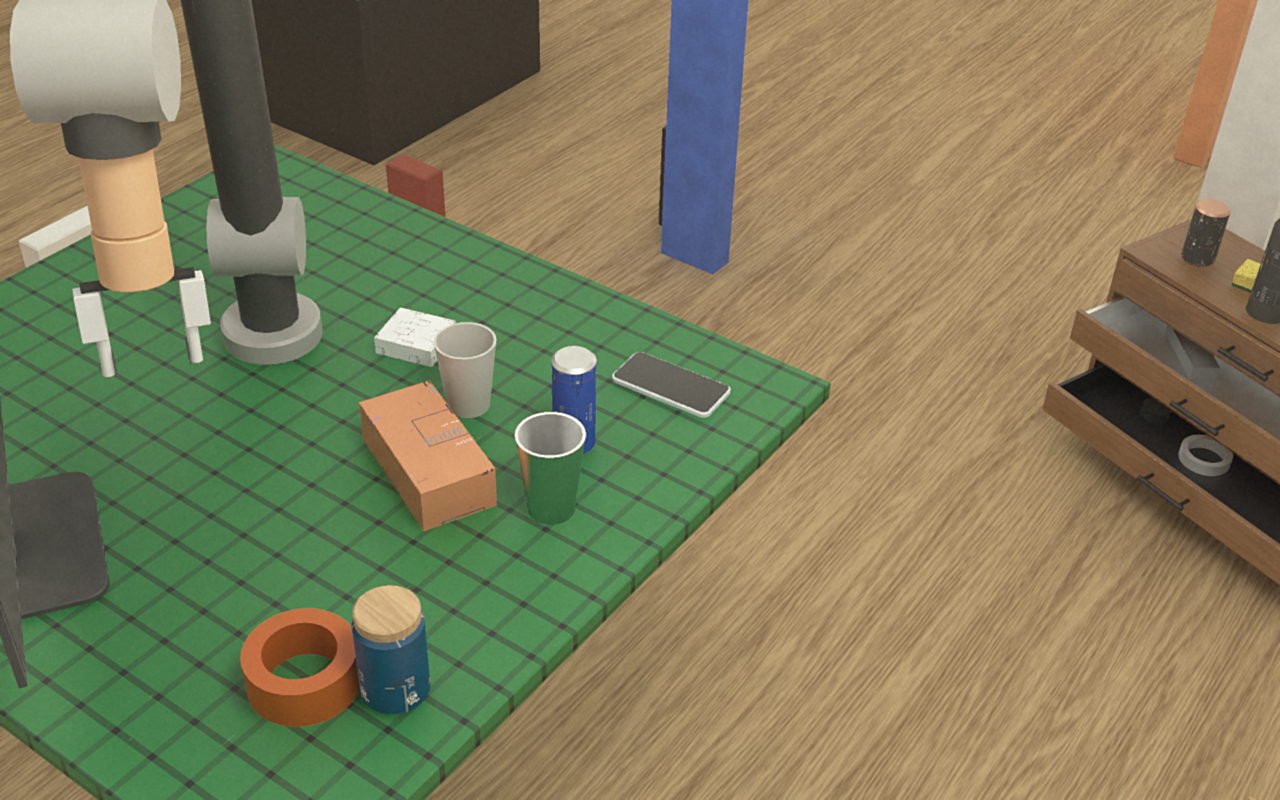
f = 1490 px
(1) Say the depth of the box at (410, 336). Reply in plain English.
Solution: Depth: 6.4 ft.
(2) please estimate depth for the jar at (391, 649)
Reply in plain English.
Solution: Its depth is about 4.7 ft.
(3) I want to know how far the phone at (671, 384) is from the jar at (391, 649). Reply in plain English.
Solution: That's roughly 2.0 ft.
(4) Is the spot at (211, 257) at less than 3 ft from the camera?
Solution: no
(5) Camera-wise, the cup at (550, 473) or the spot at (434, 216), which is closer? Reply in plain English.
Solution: The cup at (550, 473) is the nearer one.
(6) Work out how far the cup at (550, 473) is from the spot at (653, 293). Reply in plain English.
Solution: Straight line: 6.5 ft.
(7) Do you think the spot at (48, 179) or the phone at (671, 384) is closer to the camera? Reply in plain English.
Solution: The phone at (671, 384), it seems.
